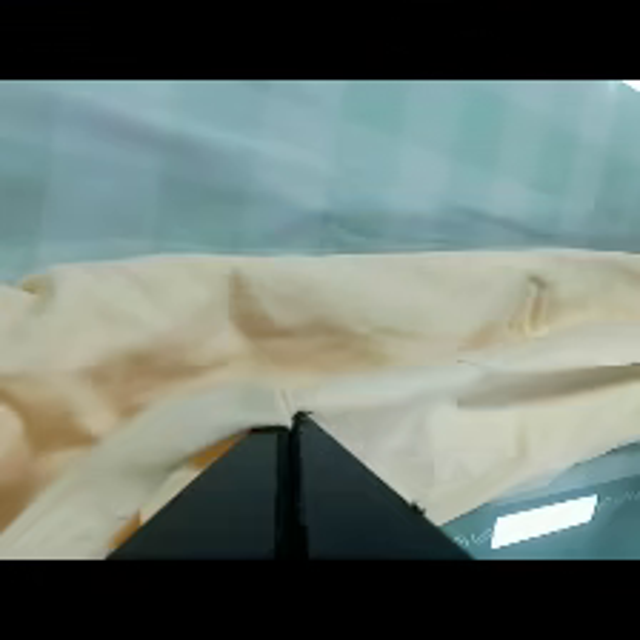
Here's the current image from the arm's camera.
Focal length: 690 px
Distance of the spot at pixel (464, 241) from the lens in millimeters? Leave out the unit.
350
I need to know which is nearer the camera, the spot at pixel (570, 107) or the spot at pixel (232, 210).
spot at pixel (232, 210)
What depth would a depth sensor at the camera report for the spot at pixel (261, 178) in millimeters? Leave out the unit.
262
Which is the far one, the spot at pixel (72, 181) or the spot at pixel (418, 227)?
spot at pixel (418, 227)
